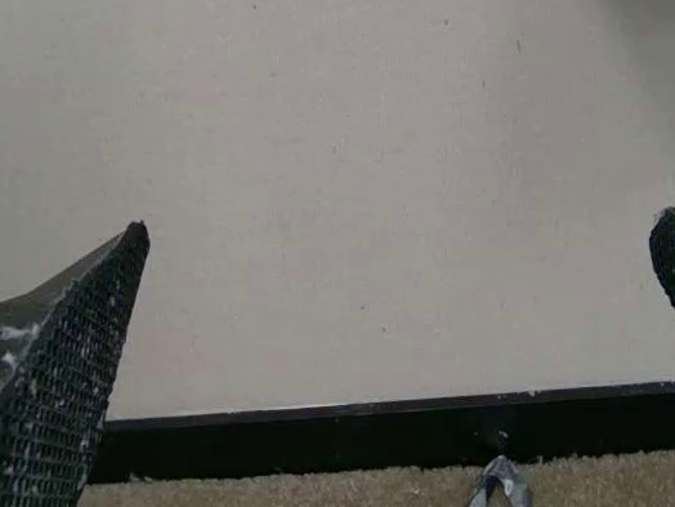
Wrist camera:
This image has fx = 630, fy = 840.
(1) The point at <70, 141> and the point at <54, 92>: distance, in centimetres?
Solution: Approximately 3.1 cm.
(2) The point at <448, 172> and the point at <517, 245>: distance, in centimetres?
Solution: Approximately 7.4 cm.
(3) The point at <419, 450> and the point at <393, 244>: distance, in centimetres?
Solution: Approximately 16.1 cm.
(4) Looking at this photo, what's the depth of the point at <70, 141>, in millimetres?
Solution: Roughly 489 mm from the viewpoint.
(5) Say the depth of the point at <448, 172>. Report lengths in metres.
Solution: Looks like 0.479 m.
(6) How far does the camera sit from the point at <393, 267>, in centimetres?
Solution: Its depth is about 51.5 cm.
